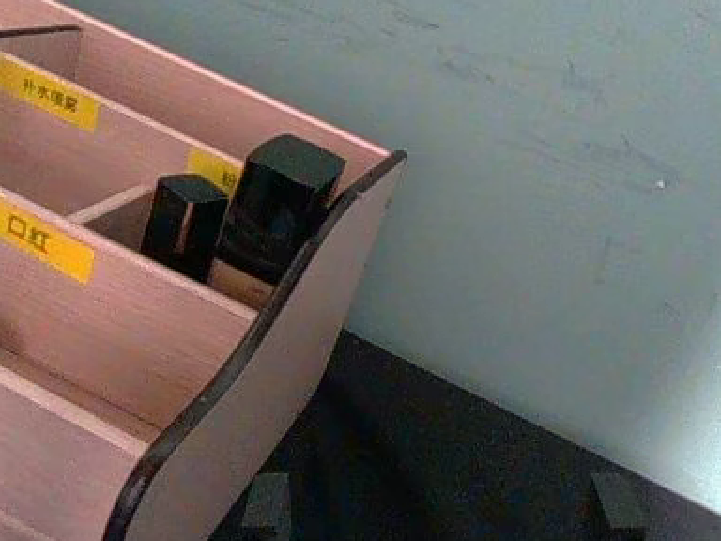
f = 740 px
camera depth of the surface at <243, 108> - 336 millimetres.
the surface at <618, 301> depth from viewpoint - 402 millimetres.
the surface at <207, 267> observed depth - 276 millimetres.
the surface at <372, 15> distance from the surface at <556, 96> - 106 millimetres.
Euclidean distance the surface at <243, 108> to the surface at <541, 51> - 152 millimetres.
